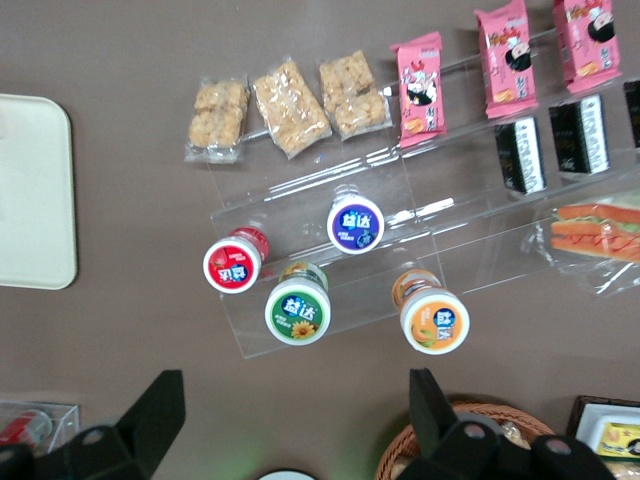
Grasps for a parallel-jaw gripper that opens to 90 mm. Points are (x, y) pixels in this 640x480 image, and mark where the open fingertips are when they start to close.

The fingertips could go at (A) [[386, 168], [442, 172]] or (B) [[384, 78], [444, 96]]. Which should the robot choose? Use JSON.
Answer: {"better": "B", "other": "misses"}

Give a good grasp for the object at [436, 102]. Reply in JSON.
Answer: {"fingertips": [[387, 101], [443, 95]]}

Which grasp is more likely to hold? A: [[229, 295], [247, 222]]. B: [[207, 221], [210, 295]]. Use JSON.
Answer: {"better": "A", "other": "slips"}

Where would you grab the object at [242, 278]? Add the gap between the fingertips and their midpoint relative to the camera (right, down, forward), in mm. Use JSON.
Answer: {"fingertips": [[226, 222], [240, 296]], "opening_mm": 80, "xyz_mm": [-95, 20, 404]}

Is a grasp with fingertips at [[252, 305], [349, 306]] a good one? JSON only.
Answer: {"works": true}

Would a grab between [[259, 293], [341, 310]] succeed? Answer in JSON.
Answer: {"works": true}

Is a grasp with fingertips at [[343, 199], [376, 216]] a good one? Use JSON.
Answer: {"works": false, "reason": "too_narrow"}

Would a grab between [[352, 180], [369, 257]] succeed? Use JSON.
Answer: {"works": true}

